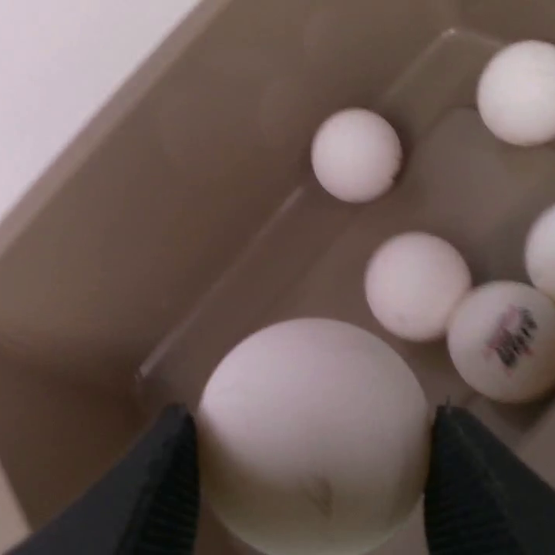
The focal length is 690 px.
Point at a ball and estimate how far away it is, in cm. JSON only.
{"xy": [313, 409], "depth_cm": 10.2}
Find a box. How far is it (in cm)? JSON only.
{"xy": [176, 241], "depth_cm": 32.5}
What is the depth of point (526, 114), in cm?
27.7
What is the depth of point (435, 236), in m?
0.30
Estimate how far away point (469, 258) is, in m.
0.29
